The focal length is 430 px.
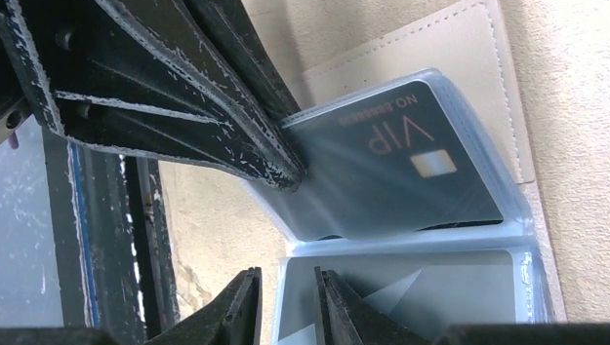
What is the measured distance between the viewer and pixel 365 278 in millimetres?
145

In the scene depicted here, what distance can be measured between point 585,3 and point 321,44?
0.300 ft

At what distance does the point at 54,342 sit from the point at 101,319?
11.81 inches

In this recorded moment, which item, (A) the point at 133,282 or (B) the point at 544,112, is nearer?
(B) the point at 544,112

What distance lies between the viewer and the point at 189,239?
23.6cm

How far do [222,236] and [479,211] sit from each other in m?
0.14

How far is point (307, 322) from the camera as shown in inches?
6.11

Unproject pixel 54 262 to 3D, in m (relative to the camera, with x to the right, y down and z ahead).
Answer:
(-0.202, 0.073, 0.332)

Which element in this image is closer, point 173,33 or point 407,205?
point 173,33

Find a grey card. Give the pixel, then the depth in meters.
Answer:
[428, 297], 0.130 meters

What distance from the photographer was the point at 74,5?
0.11 meters

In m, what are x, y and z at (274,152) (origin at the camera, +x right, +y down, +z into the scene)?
(-0.010, -0.006, 0.134)

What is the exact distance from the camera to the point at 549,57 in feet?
0.42

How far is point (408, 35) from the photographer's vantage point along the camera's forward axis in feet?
0.51

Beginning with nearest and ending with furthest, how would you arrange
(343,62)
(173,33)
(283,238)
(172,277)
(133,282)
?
(173,33), (343,62), (283,238), (172,277), (133,282)

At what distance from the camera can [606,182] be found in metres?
0.12

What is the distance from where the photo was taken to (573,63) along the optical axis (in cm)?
12.4

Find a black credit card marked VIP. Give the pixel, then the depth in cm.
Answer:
[398, 167], 12.7 cm

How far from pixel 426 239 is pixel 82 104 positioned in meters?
0.12
